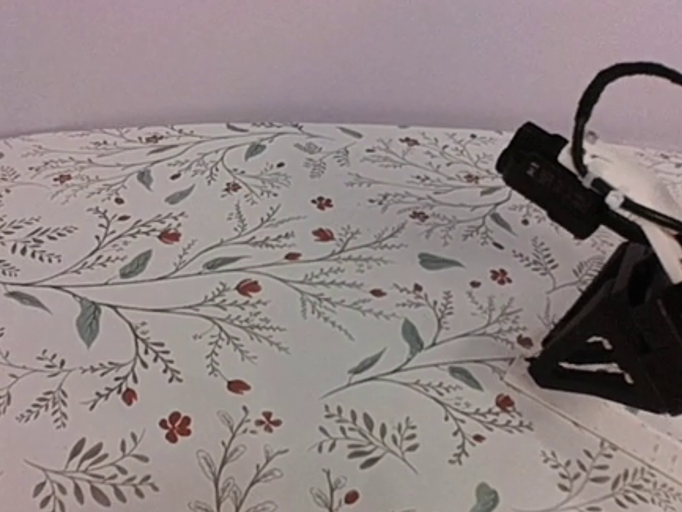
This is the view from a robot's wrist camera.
Query: What's the camera's distance to the surface at column 16, row 181? Tell me briefly.
Result: The distance from the camera to the surface at column 16, row 181 is 0.387 m.
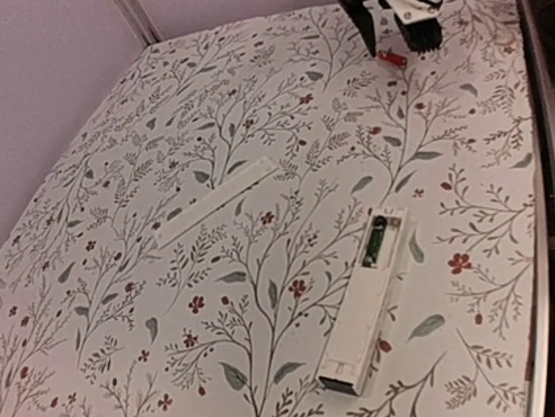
Query: What's the camera's distance to the surface at column 160, row 390? Tell me briefly.
Result: The distance from the camera to the surface at column 160, row 390 is 0.347 m.
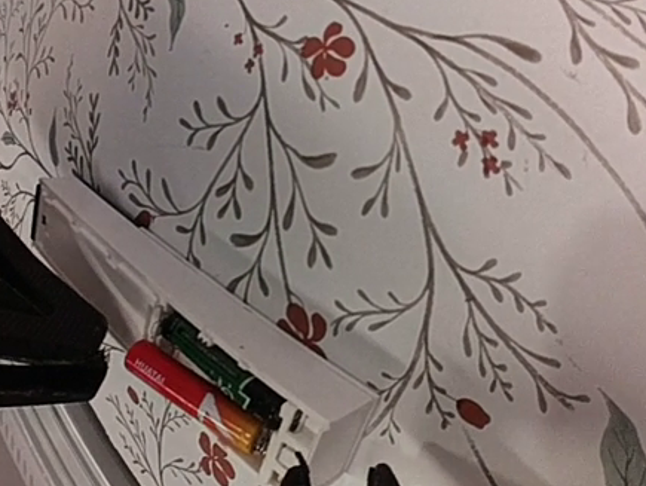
Query: What's the camera's distance to the surface at column 70, row 318? Tell me briefly.
Result: The distance from the camera to the surface at column 70, row 318 is 0.127 m.
